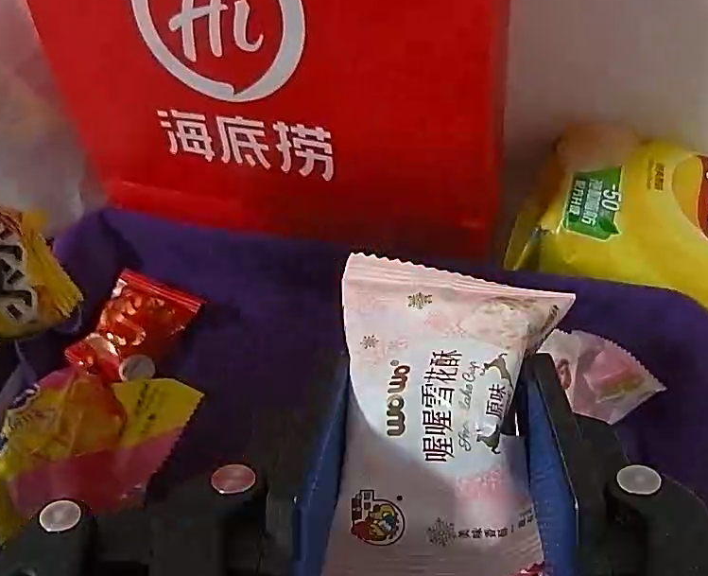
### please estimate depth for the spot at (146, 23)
8.8 inches

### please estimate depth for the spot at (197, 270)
12.1 inches

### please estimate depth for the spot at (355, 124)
9.0 inches

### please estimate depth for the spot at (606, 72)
11.2 inches

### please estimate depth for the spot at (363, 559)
4.0 inches

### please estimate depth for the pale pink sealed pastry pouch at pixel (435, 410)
4.0 inches

